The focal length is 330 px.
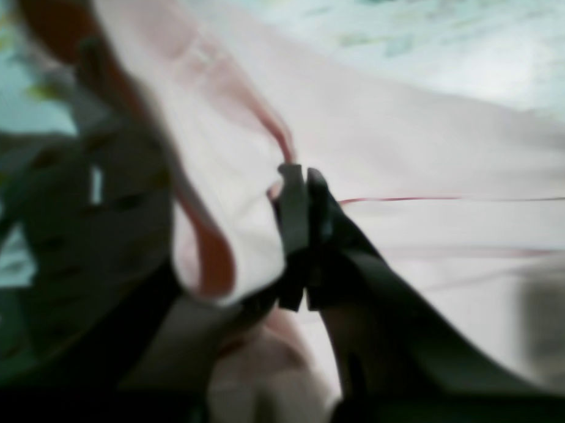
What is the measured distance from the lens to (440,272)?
0.639 feet

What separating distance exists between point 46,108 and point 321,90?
0.144 m

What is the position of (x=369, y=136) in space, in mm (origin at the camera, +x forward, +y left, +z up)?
(196, -51, 44)

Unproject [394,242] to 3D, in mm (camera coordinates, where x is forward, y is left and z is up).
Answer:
(187, -63, -18)

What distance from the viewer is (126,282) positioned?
0.161 m

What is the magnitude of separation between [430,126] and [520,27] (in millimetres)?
126

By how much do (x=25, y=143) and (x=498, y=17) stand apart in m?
0.314

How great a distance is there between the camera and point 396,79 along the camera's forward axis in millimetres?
214

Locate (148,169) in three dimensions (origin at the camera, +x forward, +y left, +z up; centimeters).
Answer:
(16.8, 6.8, 2.1)

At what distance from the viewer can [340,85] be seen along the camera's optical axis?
200 millimetres

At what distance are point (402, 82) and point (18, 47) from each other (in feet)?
0.702

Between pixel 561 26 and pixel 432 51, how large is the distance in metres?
0.125

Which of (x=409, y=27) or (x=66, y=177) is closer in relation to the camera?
(x=66, y=177)

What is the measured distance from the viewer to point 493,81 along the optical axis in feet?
0.772

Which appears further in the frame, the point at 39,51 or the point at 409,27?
the point at 409,27

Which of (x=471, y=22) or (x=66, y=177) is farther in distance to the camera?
(x=471, y=22)

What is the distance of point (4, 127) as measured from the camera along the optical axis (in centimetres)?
16.0

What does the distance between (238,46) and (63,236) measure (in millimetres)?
136

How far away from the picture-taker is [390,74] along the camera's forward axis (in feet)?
0.703

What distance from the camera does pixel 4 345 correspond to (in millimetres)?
152

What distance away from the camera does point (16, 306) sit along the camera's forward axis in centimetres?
15.5
